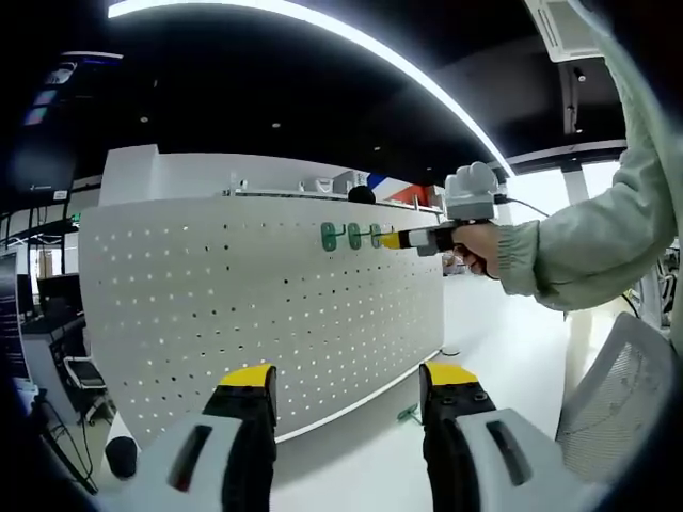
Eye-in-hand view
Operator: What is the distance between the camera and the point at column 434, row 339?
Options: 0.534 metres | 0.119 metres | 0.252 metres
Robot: 0.534 metres
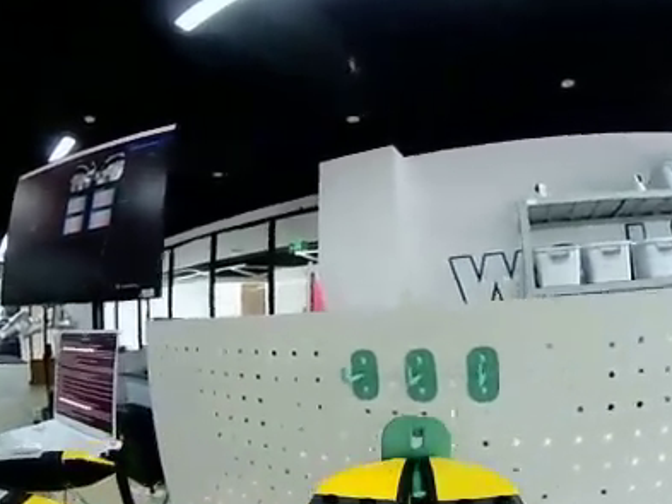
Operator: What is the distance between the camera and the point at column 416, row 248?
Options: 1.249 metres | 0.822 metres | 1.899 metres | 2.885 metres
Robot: 2.885 metres
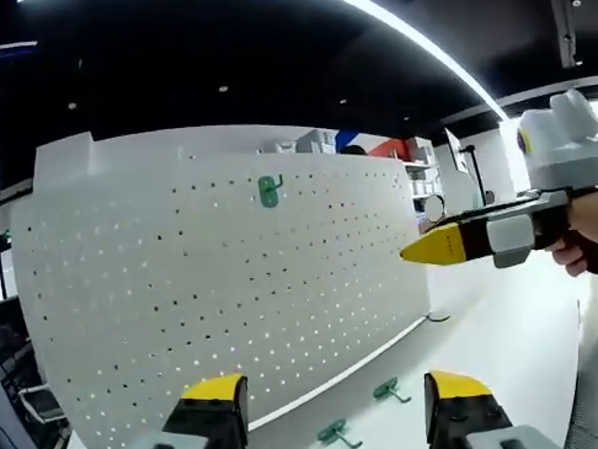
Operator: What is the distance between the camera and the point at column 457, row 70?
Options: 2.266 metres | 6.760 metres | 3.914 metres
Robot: 2.266 metres
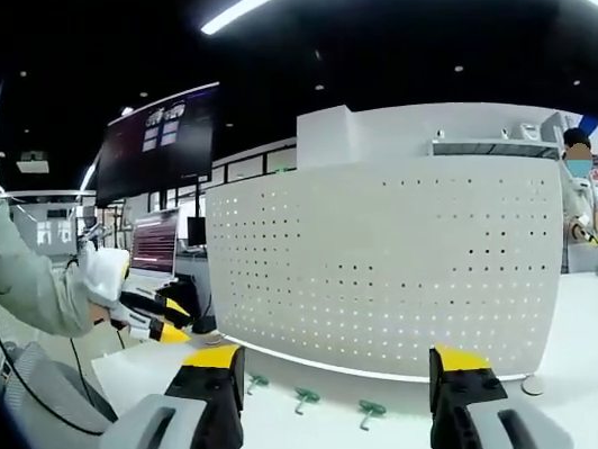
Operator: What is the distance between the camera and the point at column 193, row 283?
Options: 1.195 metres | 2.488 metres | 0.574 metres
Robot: 2.488 metres
